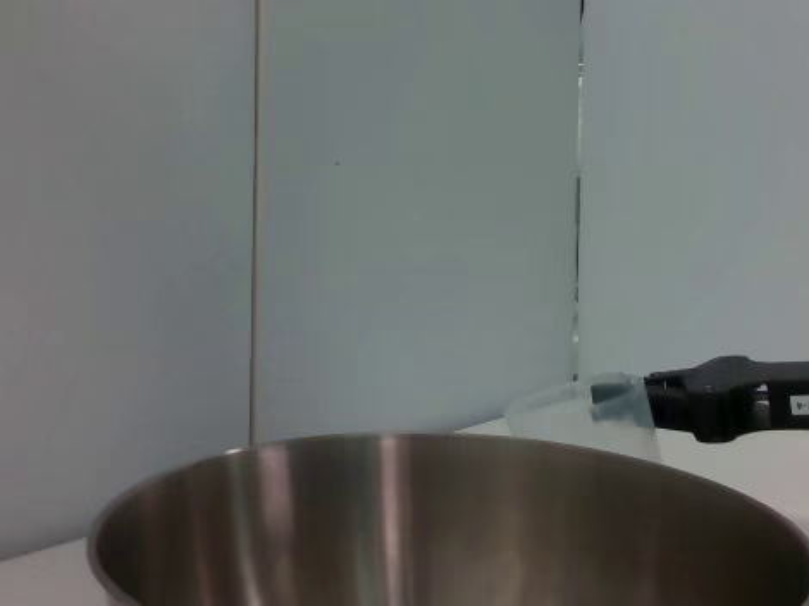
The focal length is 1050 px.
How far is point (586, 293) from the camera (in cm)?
94.2
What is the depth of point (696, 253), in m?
0.870
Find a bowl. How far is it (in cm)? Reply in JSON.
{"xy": [444, 520], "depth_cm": 42.3}
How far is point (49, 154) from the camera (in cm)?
54.9
